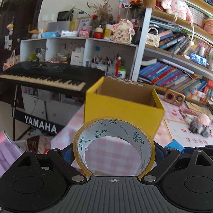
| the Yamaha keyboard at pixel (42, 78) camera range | 72.3 centimetres |
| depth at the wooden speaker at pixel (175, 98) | 69.7 centimetres |
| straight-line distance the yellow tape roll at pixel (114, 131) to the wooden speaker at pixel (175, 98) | 69.8 centimetres |
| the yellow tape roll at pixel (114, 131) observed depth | 15.3 centimetres |
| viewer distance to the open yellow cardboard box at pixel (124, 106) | 34.6 centimetres |
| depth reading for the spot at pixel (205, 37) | 63.5 centimetres |
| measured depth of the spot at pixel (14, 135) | 103.8 centimetres |
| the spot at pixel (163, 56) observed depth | 90.2 centimetres |
